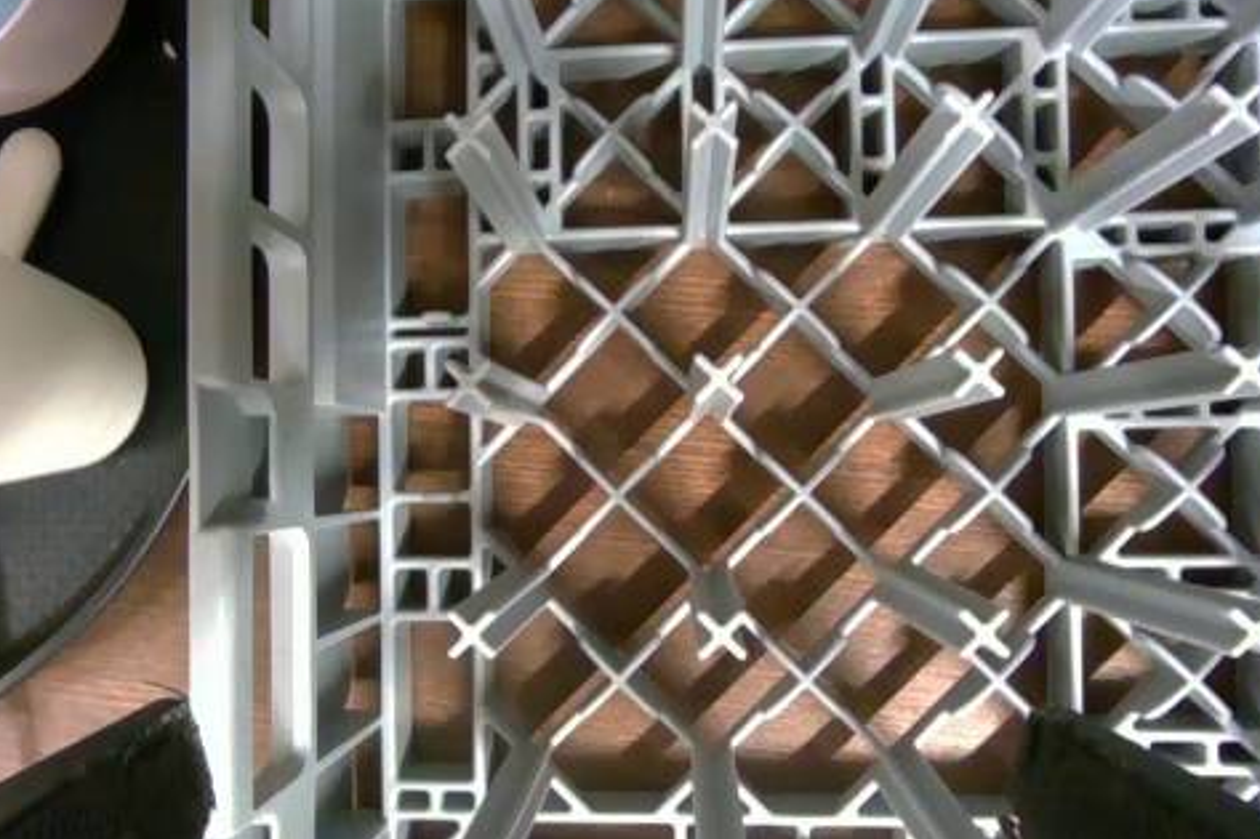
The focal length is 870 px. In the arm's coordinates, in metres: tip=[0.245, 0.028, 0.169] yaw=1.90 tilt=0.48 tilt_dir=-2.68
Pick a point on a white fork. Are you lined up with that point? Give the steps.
White fork: at (27, 158)
Where the gripper would land: (652, 573)
Gap right in the picture ≈ -0.207 m
Gap up in the picture ≈ 0.135 m
Picture right, in the arm's axes = (cos(yaw), sin(yaw)) = (cos(1.90), sin(1.90)) = (-0.323, 0.946)
Picture up, in the arm's axes = (-sin(yaw), cos(yaw)) = (-0.946, -0.323)
Move = gap right × picture right + gap up × picture up = -0.207 × (-0.323, 0.946) + 0.135 × (-0.946, -0.323) = (-0.061, -0.239) m
New position = tip + move = (0.245, 0.028) + (-0.061, -0.239) = (0.184, -0.211) m
Distance to move = √((-0.061)² + (-0.239)²) = 0.247 m
Lined up (within 0.02 m)? 0.247 ≥ 0.02, so no
